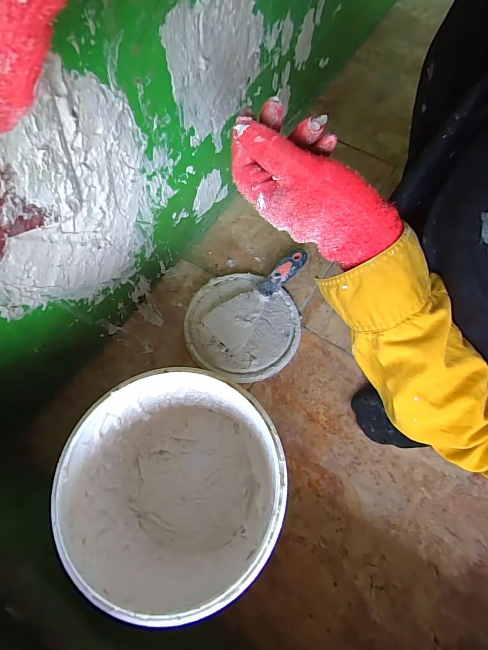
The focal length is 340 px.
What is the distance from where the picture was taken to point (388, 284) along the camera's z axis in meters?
0.24

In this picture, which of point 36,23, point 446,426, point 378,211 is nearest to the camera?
point 36,23

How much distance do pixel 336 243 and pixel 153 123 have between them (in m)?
0.28

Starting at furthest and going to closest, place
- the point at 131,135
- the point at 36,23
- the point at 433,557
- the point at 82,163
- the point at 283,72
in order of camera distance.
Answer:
the point at 283,72, the point at 433,557, the point at 131,135, the point at 82,163, the point at 36,23

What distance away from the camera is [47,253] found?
354 millimetres

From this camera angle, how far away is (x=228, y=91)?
0.48 metres

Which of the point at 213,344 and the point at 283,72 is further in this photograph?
the point at 283,72

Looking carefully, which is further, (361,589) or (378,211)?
(361,589)

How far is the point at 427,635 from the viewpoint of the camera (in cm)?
37.8

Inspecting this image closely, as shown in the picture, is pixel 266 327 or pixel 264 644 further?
pixel 266 327

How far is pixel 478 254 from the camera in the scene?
0.681 ft

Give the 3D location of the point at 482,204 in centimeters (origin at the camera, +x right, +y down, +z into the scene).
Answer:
(13.7, -6.9, 19.3)

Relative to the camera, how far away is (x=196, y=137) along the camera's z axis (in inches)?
18.44

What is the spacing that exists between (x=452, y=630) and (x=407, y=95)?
37.21 inches

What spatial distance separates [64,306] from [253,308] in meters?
0.26

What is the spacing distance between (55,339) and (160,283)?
0.18 m

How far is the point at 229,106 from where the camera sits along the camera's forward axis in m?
0.50

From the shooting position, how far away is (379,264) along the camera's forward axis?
0.792 ft

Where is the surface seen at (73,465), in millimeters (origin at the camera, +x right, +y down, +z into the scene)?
(-143, 117, 281)

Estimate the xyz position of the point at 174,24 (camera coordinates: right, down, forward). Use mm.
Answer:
(-73, -313, 349)

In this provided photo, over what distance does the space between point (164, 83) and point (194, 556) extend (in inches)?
21.06

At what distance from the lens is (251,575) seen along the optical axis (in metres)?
0.24

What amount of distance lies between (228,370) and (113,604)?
292mm
